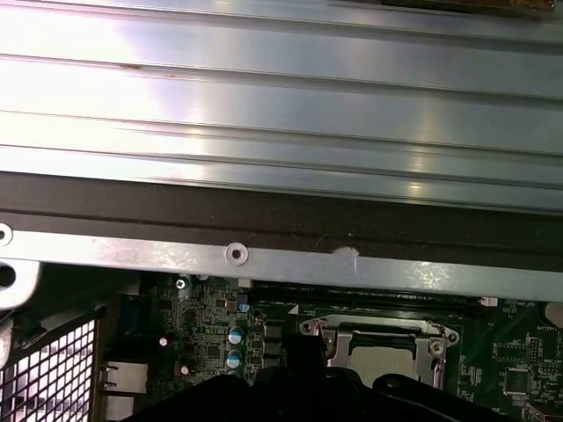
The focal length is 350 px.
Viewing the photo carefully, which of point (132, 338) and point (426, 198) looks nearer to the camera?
point (132, 338)

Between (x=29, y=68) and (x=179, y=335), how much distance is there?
8.29 inches

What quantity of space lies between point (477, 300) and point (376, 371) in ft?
0.247

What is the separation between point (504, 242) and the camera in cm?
7.3

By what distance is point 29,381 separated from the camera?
0.136m

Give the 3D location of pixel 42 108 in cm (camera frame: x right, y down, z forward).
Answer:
(-16.6, -7.4, 24.0)

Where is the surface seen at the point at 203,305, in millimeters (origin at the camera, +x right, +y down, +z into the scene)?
(-49, 57, 221)

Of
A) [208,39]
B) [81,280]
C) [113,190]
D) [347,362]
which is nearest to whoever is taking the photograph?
[113,190]

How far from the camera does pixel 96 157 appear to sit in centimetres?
24.2

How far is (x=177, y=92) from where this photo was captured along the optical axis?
0.240 m

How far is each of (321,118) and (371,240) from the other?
0.602ft

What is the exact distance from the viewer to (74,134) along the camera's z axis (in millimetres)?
241

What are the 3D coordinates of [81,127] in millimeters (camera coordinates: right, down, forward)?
(-140, -62, 240)

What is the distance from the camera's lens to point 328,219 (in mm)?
72

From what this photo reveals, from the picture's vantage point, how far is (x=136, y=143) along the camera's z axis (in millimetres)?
241

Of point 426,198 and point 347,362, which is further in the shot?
point 426,198

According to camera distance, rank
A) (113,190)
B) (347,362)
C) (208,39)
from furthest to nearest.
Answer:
1. (208,39)
2. (347,362)
3. (113,190)

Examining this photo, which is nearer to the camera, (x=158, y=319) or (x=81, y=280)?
(x=81, y=280)

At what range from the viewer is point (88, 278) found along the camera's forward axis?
0.127 meters

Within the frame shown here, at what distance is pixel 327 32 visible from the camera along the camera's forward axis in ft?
0.785

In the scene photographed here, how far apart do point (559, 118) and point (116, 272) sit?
0.296 meters

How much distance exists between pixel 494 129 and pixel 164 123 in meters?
0.230

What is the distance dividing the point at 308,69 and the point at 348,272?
0.202 meters
